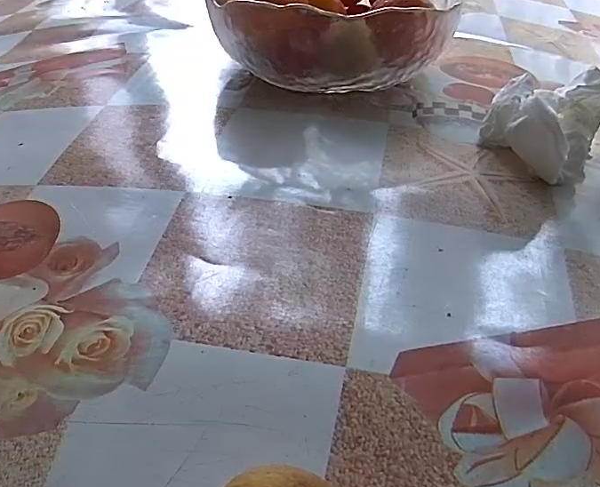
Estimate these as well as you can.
Q1. Measure how much further back the surface at (428, 179) is relative to the surface at (229, 422).
A1. approx. 7.2 cm

Q2. Give the 3D distance separating the surface at (180, 315) and the surface at (7, 224).
A2. approx. 8.8 cm

Q3. What's the range from the camera to the surface at (180, 315)?
A3. approx. 15.0 cm

Q4. is the surface at (22, 443) closer than 5 cm to the camera
True or false?
A4. false

